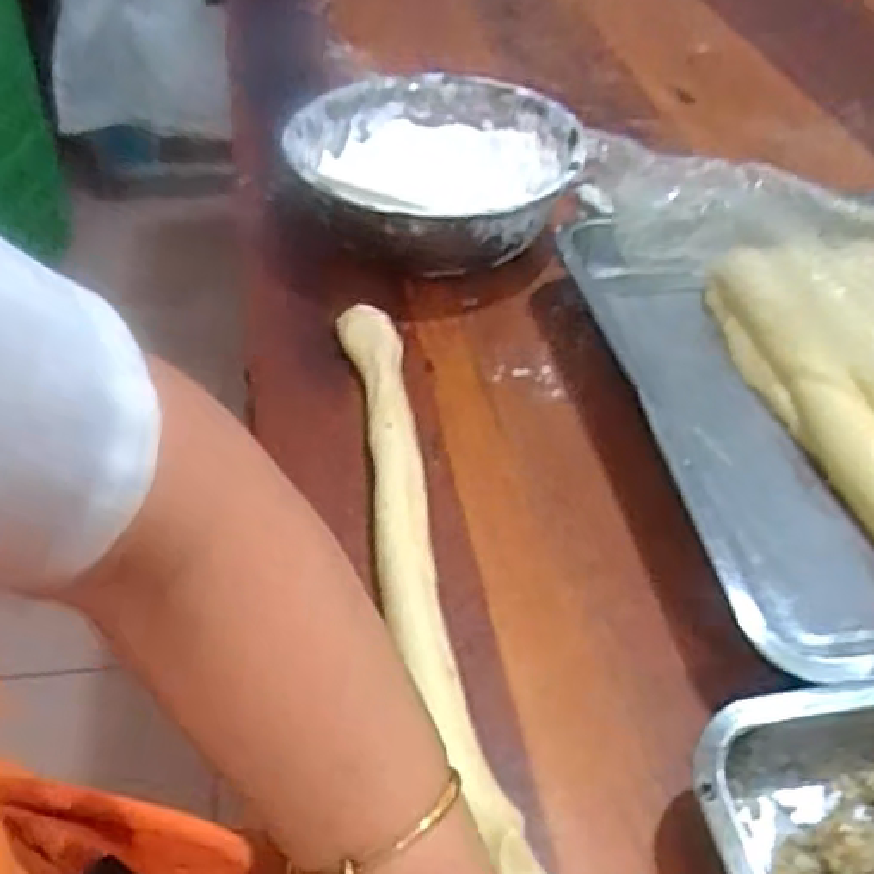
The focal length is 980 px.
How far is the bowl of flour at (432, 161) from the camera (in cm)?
79.2
